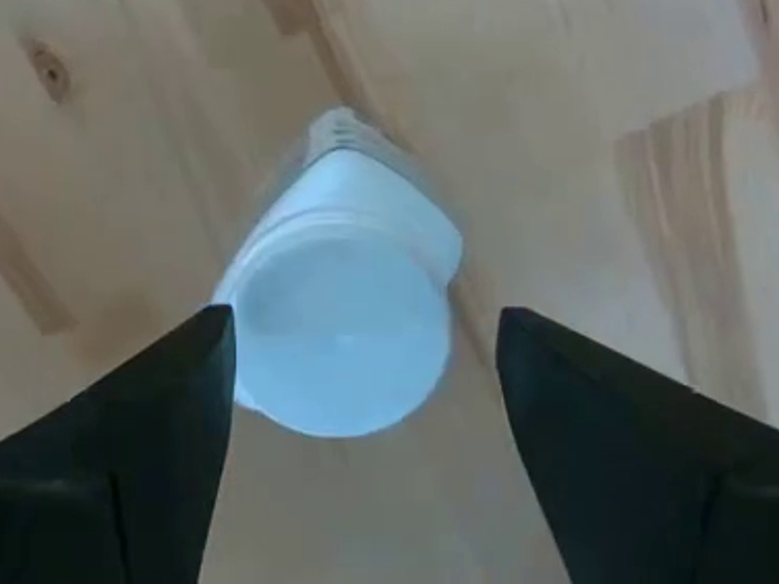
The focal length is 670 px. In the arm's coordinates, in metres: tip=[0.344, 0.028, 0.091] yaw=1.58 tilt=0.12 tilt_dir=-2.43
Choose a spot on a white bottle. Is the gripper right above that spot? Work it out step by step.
White bottle: at (347, 261)
Going straight down, the gripper lands at: (370, 327)
Gap right in the image ≈ -0.004 m
Gap up in the image ≈ 0.011 m
Image right, in the arm's axes = (cos(yaw), sin(yaw)) = (cos(1.58), sin(1.58)) = (-0.009, 1.000)
Image up, in the arm's axes = (-sin(yaw), cos(yaw)) = (-1.000, -0.009)
Move = gap right · image right + gap up · image up = -0.004 · (-0.009, 1.000) + 0.011 · (-1.000, -0.009) = (-0.011, -0.004) m
New position = tip + move = (0.344, 0.028) + (-0.011, -0.004) = (0.333, 0.024) m
Distance to move = √((-0.011)² + (-0.004)²) = 0.012 m
Lined up (within 0.02 m)? 0.012 < 0.02, so yes
